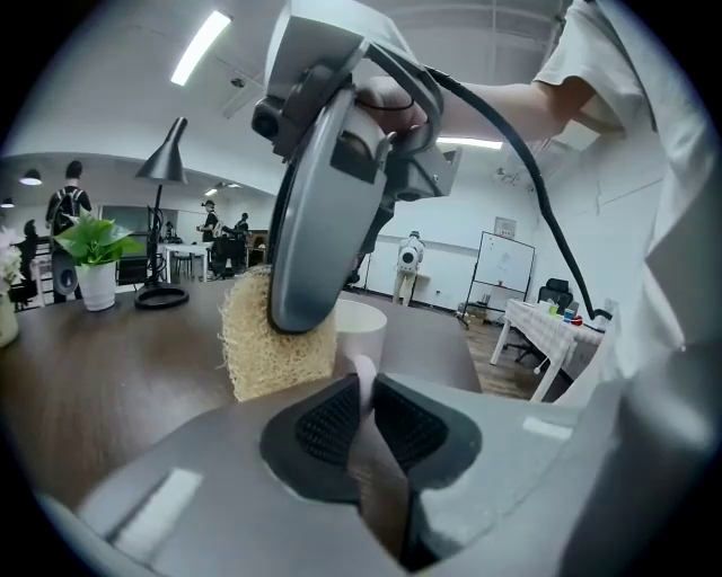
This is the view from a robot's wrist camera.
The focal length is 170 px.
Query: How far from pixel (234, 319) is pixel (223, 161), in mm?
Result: Roughly 4139 millimeters in a straight line.
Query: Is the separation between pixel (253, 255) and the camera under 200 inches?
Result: yep
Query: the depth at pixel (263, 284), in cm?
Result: Pixel (263, 284) sits about 8.0 centimeters away.
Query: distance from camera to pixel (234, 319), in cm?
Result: 7.1 centimeters or so.
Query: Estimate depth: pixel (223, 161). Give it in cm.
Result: 220.1 centimeters from the camera.
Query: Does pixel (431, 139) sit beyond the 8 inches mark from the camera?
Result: nope
